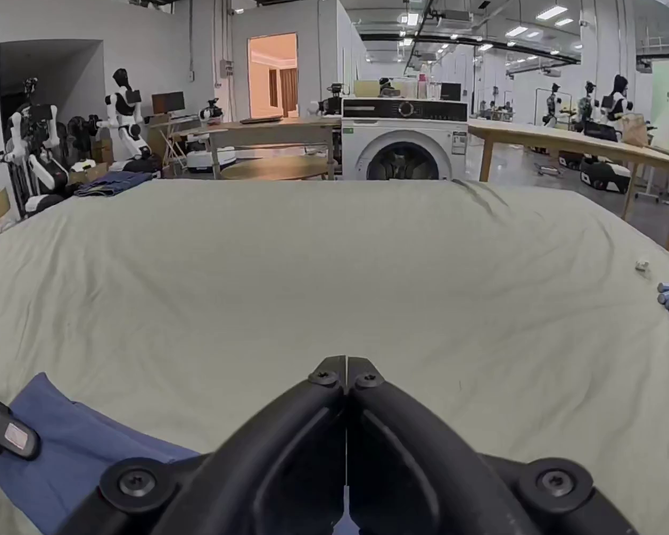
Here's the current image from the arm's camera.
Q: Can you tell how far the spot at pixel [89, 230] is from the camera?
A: 63.1 cm from the camera.
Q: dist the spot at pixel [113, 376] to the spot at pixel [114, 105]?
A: Somewhere around 398.7 cm.
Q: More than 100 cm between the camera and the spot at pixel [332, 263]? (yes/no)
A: no
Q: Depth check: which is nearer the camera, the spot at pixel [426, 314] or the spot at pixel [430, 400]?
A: That's the spot at pixel [430, 400].
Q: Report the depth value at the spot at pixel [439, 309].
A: 38.0 cm or so.
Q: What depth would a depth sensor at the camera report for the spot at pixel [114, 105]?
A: 268.3 cm or so.
